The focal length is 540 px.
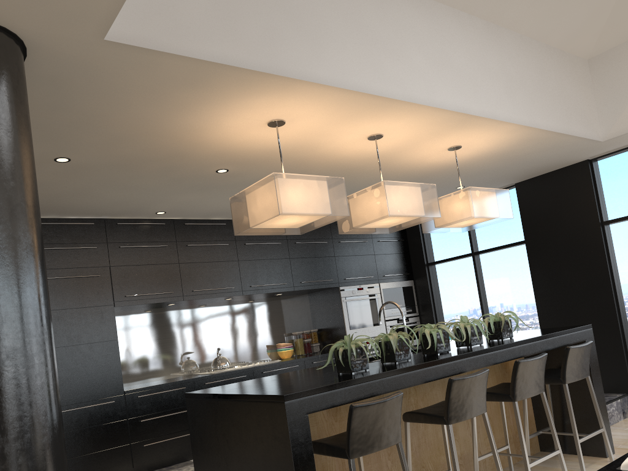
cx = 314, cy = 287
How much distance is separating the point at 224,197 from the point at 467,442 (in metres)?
3.09

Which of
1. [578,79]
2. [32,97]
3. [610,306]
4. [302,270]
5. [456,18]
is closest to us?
[32,97]

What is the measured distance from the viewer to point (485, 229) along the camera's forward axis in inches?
275

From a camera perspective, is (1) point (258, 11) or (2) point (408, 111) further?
(2) point (408, 111)

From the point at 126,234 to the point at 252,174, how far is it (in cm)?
164

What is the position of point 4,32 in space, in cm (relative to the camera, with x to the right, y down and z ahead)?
(-125, -103, 219)

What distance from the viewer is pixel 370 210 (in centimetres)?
382

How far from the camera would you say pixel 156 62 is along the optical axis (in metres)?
2.60

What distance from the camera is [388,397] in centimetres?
287

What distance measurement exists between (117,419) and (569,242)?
510cm

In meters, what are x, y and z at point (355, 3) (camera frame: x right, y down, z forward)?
(0.26, -1.76, 3.36)

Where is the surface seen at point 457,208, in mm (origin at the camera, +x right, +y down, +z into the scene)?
(1160, -637, 4387)

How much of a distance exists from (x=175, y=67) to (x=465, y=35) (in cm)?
241

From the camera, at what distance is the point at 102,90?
2797 mm

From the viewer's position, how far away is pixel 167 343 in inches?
245

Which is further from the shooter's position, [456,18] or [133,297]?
[133,297]

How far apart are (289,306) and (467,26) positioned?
4.21 meters

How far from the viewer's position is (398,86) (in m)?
3.49

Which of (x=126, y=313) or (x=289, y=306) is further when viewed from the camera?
(x=289, y=306)

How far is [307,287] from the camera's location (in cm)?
669

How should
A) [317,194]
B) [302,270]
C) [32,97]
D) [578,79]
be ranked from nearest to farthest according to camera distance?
[32,97] → [317,194] → [578,79] → [302,270]

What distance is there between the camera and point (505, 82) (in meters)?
4.28

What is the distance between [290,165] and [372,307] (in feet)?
10.6
